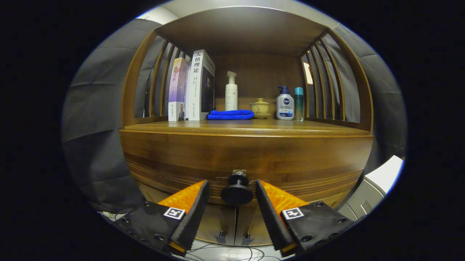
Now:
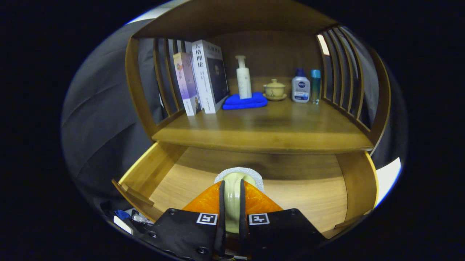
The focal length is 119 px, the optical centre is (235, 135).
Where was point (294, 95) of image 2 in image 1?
[279, 113]
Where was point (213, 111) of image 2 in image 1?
[196, 119]
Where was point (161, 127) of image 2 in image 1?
[138, 122]
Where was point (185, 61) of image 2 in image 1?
[183, 67]
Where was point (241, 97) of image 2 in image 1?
[227, 110]
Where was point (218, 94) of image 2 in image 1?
[204, 105]
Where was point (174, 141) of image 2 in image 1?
[148, 130]
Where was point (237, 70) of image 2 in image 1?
[227, 85]
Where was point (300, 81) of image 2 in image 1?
[285, 98]
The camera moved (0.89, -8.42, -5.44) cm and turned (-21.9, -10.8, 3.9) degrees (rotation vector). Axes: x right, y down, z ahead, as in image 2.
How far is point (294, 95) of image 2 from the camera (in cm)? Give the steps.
In image 1: (279, 113)
Lens distortion: too large to triangulate
Depth by eye ≈ 35.3 cm
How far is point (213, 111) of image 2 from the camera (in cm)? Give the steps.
In image 1: (196, 119)
Lens distortion: small
Corrected for the turn = (196, 119) rotated by (21.9, 10.8, -3.9) degrees = (214, 72)
Parallax in y = 72 − 111 = -39 px
Pixels from centre = 72 − 135 = -63 px
Depth = (focal length × move down − pixels from centre × move ahead) / parallax = (119 × (-8.42) − (-63) × (-5.44)) / (-39) = (-1001.98 − 342.72) / (-39) = -1344.7 / (-39) = 34.5 cm
